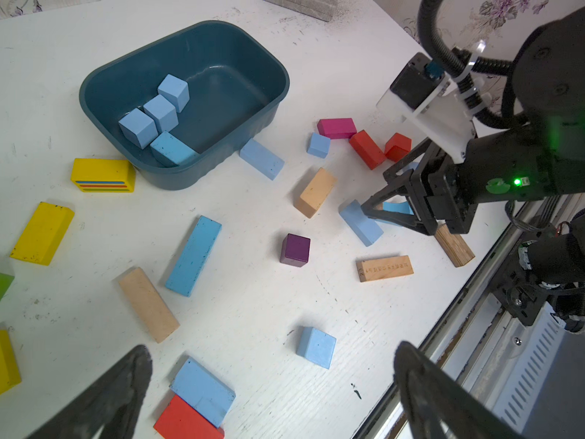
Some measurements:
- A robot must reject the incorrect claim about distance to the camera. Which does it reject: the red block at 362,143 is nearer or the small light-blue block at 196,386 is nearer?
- the red block is nearer
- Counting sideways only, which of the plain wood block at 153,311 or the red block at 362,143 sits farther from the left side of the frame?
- the red block
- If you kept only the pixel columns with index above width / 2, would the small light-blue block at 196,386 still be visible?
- no
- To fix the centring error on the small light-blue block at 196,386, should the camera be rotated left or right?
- left
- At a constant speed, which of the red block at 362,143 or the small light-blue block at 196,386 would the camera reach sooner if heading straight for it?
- the small light-blue block
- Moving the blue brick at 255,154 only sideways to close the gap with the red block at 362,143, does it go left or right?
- right
